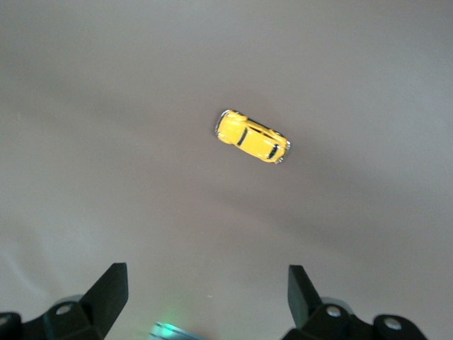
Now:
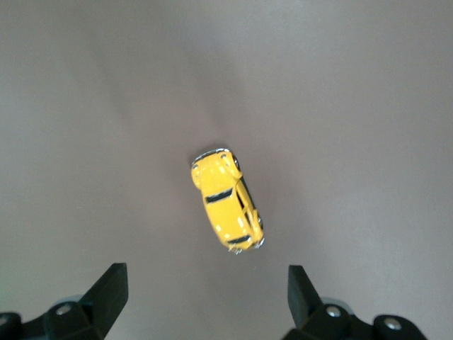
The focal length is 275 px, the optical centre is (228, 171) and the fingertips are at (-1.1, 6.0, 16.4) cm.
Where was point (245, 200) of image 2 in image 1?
[258, 127]
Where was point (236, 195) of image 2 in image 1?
[251, 128]
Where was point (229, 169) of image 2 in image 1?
[237, 119]
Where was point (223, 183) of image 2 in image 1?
[239, 129]
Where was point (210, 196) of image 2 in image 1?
[238, 141]
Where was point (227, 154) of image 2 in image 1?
[229, 112]
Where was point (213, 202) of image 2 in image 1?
[242, 143]
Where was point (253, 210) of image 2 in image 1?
[269, 130]
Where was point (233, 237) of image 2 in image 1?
[268, 152]
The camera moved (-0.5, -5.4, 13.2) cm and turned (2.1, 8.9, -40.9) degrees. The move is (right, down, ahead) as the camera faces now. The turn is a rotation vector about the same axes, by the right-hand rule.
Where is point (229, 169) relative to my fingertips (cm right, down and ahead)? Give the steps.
Same point in image 1: (237, 119)
Lens distortion: small
With the camera's turn undone = (237, 119) rotated by (-2.1, -8.9, 40.9) degrees = (226, 133)
Disparity in y = 133 - 169 = -36 px
Pixels from centre = 133 - 171 = -38 px
Depth = (focal length * move down - pixels from centre * move ahead) / disparity = (275 * (-5.4) - (-38) * 13.2) / (-36) = (-1485 - (-501.6)) / (-36) = -983.4 / (-36) = 27.3 cm
Right of the camera = (x - centre x) * depth / focal length = (229 - 228) * 27.3 / 275 = 0.1 cm
Down from the camera = (y - centre y) * depth / focal length = (169 - 171) * 27.3 / 275 = -0.2 cm
From the fingertips = (right, down, depth) - fingertips = (0.1, -0.2, 27.3) - (-1.1, 6.0, 16.4) = (1.2, -6.2, 10.9) cm
Would the fingertips close on that exact spot? no
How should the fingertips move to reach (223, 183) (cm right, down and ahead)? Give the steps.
Same point in image 1: (239, 129)
Lens distortion: small
With the camera's turn undone = (239, 129) rotated by (-2.1, -8.9, 40.9) degrees = (221, 141)
Disparity in y = 141 - 183 = -42 px
Pixels from centre = 141 - 171 = -30 px
Depth = (focal length * move down - pixels from centre * move ahead) / disparity = (275 * (-5.4) - (-30) * 13.2) / (-42) = (-1485 - (-396)) / (-42) = -1089 / (-42) = 25.9 cm
Right of the camera = (x - centre x) * depth / focal length = (223 - 228) * 25.9 / 275 = -0.5 cm
Down from the camera = (y - centre y) * depth / focal length = (183 - 171) * 25.9 / 275 = 1.1 cm
From the fingertips = (right, down, depth) - fingertips = (-0.5, 1.1, 25.9) - (-1.1, 6.0, 16.4) = (0.6, -4.9, 9.5) cm
Would the fingertips close on that exact spot? no
